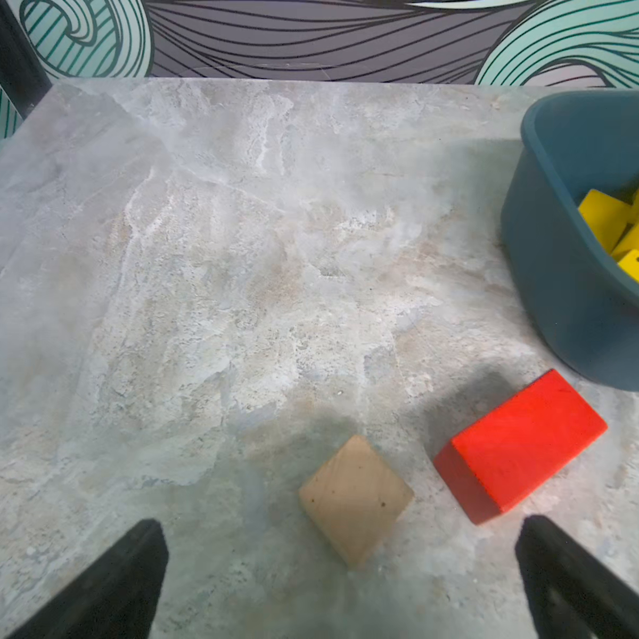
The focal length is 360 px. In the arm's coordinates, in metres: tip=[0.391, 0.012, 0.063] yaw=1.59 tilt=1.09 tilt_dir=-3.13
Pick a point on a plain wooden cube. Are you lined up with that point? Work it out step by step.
Plain wooden cube: at (354, 498)
Spot straight below the gripper: (341, 536)
Offset right in the picture ≈ 0.004 m
Offset up in the picture ≈ 0.010 m
Picture right, in the arm's axes = (cos(yaw), sin(yaw)) = (cos(1.59), sin(1.59)) = (-0.019, 1.000)
Picture up, in the arm's axes = (-sin(yaw), cos(yaw)) = (-1.000, -0.019)
Move = offset right · picture right + offset up · picture up = 0.004 · (-0.019, 1.000) + 0.010 · (-1.000, -0.019) = (-0.010, 0.004) m
Goal = tip + move = (0.391, 0.012) + (-0.010, 0.004) = (0.381, 0.016) m
Distance to move = √((-0.010)² + 0.004²) = 0.011 m
Lined up (within 0.02 m)? 0.011 < 0.02, so yes
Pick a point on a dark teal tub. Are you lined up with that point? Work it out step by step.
Dark teal tub: at (556, 265)
Spot straight below the gripper: (341, 536)
Offset right in the picture ≈ 0.096 m
Offset up in the picture ≈ 0.098 m
Picture right, in the arm's axes = (cos(yaw), sin(yaw)) = (cos(1.59), sin(1.59)) = (-0.019, 1.000)
Picture up, in the arm's axes = (-sin(yaw), cos(yaw)) = (-1.000, -0.019)
Move = offset right · picture right + offset up · picture up = 0.096 · (-0.019, 1.000) + 0.098 · (-1.000, -0.019) = (-0.100, 0.094) m
Goal = tip + move = (0.391, 0.012) + (-0.100, 0.094) = (0.291, 0.106) m
Distance to move = √((-0.100)² + 0.094²) = 0.137 m
Lined up (within 0.02 m)? 0.137 ≥ 0.02, so no
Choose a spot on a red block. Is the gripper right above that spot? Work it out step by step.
Red block: at (520, 442)
Spot straight below the gripper: (341, 536)
Offset right in the picture ≈ 0.065 m
Offset up in the picture ≈ 0.028 m
Picture right, in the arm's axes = (cos(yaw), sin(yaw)) = (cos(1.59), sin(1.59)) = (-0.019, 1.000)
Picture up, in the arm's axes = (-sin(yaw), cos(yaw)) = (-1.000, -0.019)
Move = offset right · picture right + offset up · picture up = 0.065 · (-0.019, 1.000) + 0.028 · (-1.000, -0.019) = (-0.029, 0.064) m
Goal = tip + move = (0.391, 0.012) + (-0.029, 0.064) = (0.362, 0.076) m
Distance to move = √((-0.029)² + 0.064²) = 0.070 m
Lined up (within 0.02 m)? 0.070 ≥ 0.02, so no
